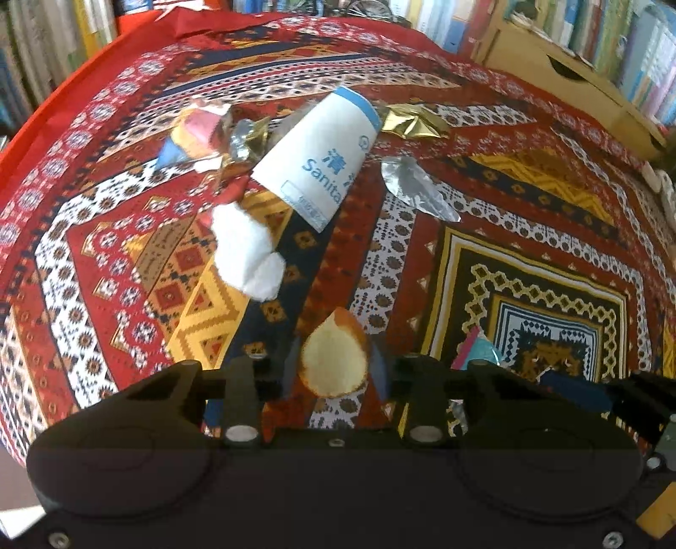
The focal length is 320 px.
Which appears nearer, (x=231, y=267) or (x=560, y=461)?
(x=560, y=461)

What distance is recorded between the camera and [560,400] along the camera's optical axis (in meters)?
0.061

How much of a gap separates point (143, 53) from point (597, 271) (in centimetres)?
54.8

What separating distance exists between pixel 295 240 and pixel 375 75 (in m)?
0.230

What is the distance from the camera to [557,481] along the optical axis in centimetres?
3.7

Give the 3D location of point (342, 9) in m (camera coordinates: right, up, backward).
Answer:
(0.008, 0.361, -0.336)

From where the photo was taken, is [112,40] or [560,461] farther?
[112,40]

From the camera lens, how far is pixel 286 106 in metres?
0.260

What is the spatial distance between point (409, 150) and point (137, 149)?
240 mm

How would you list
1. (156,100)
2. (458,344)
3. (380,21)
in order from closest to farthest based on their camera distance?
(458,344) → (156,100) → (380,21)

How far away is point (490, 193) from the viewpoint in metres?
0.243

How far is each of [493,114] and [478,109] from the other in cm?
1.9

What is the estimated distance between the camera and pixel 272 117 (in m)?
0.252

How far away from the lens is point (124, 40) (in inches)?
10.25

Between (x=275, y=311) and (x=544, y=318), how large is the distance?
0.646 ft

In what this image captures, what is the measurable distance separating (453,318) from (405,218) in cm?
7.7

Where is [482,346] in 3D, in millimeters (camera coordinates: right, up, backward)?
(91, -49, -177)

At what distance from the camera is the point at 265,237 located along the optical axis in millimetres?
178

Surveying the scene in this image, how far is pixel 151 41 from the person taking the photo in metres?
0.269

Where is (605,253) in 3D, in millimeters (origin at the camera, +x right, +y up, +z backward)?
(278, 13, -237)

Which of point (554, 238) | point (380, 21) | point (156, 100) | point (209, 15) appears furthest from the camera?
point (380, 21)

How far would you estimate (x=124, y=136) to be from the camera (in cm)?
23.2

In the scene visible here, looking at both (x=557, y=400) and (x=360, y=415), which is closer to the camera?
(x=557, y=400)
